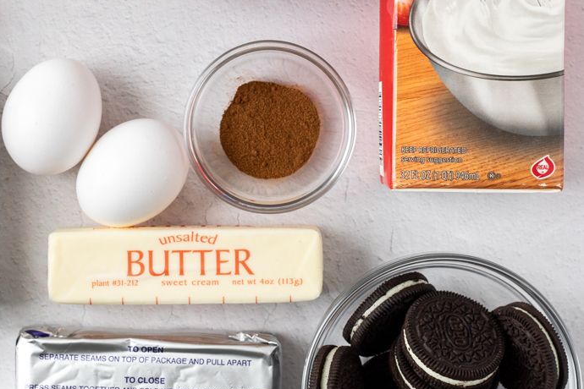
Depth of point column 290, row 357 from the viewer? [centimetres] A rough figure will do. approximately 63 centimetres
Depth reading at the stick of butter? [centimetres] A rough figure will do. approximately 61 centimetres
I'm wondering how far point column 140, row 370 is from the stick of butter at column 184, row 265. [centimetres] A rough figure will do. approximately 5 centimetres
Could you estimate how far point column 171, row 250 is from the camera? [centimetres] A rough figure will do. approximately 61 centimetres
Is distance camera to point column 272, row 198 smaller than 40 centimetres? True or false? false
What's the depth to point column 140, row 370? [centimetres] A rough figure will do. approximately 61 centimetres
dist point column 290, row 357 to point column 171, row 250? [centimetres] A rough figure will do. approximately 8 centimetres
